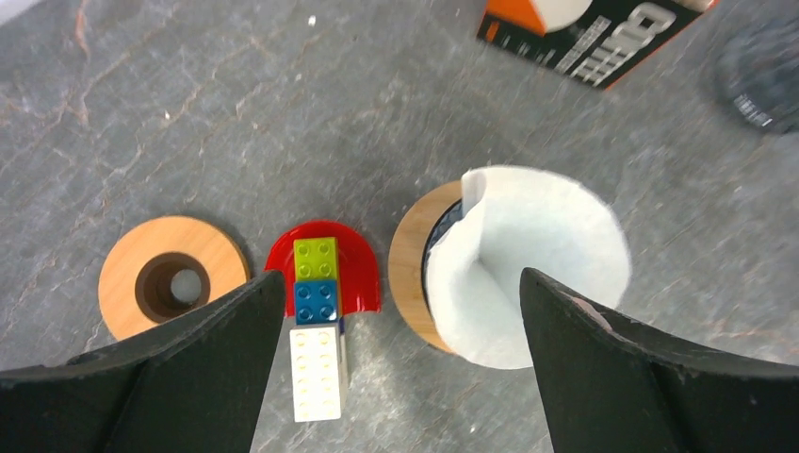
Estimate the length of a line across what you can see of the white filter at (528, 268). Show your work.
Real span: about 9.7 cm
Edge pixels: (487, 366), (567, 178)
Span in the image = sqrt((567 - 487)^2 + (366 - 178)^2) = 204 px
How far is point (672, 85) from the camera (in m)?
0.387
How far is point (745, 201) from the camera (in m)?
0.384
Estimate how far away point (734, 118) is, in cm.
38.7
